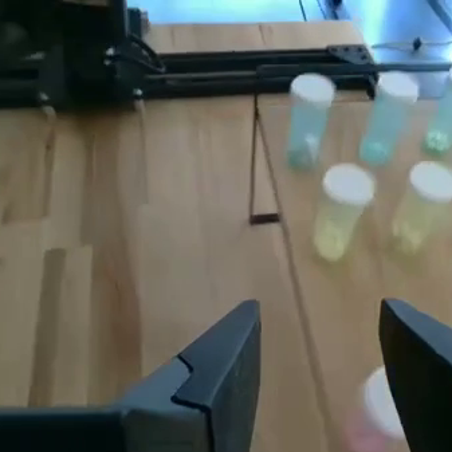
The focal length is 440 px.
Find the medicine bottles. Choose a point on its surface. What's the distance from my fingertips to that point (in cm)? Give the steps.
Where the fingertips would meet: pixel (328, 316), depth: about 10.9 cm
Medicine bottles: pixel (412, 201), depth: about 24.0 cm
Forward = object depth - fingertip depth = 24.0 - 10.9 = 13.1 cm
Right of the fingertips: about 5.9 cm
Down from the fingertips: about -4.1 cm
Straight-line distance = sqrt(forward^2 + right^2 + down^2) = sqrt(13.1^2 + 5.9^2 + (-4.1)^2) = 14.9 cm
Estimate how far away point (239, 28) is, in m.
0.669
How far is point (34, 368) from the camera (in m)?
0.355
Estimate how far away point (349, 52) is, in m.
0.638
